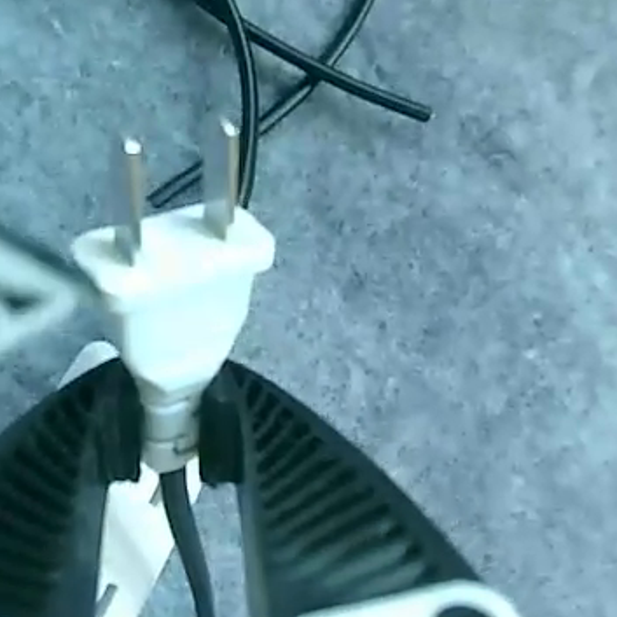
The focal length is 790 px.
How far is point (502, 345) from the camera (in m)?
0.172
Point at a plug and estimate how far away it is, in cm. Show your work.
Pixel: (172, 271)
Endpoints: (106, 319), (271, 263)
Apparent size = sqrt((271 - 106)^2 + (319 - 263)^2) = 174 px
True size ≈ 2.3 cm
Depth = focal length * true size / apparent size = 790 * 2.3 / 174 = 10.4 cm
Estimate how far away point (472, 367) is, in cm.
17.1
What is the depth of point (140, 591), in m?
0.158
